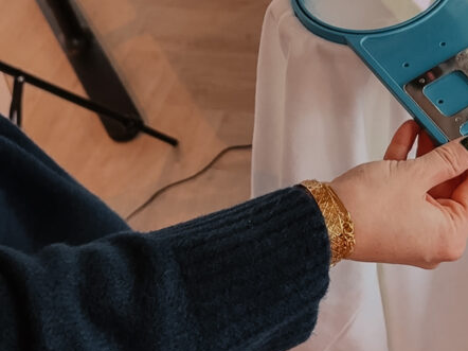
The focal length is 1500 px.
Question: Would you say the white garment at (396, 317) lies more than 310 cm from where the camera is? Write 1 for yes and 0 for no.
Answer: 0

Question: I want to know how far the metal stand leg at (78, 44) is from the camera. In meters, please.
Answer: around 2.547 m

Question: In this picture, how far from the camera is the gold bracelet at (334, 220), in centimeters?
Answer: around 124.7 cm

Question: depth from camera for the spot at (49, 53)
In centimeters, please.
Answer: around 262.6 cm

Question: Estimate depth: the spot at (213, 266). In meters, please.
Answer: around 1.218 m

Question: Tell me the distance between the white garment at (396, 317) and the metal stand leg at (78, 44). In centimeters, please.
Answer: around 106.1 cm

